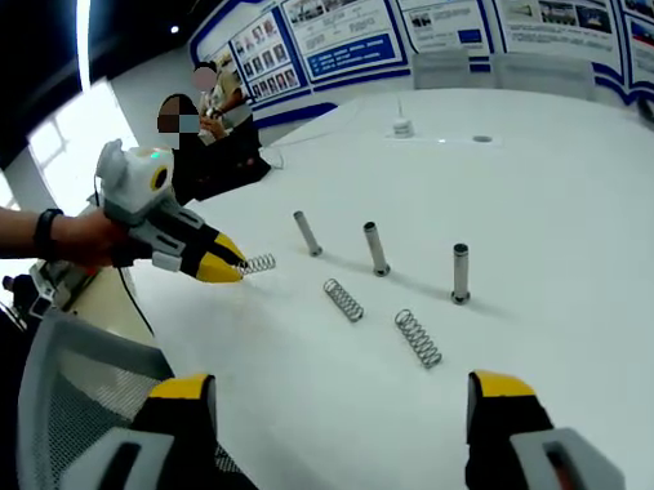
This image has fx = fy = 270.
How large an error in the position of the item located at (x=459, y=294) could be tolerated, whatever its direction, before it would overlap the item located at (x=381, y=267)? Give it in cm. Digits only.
7.1
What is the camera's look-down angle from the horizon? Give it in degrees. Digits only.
35
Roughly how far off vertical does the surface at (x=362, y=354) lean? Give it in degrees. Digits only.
90
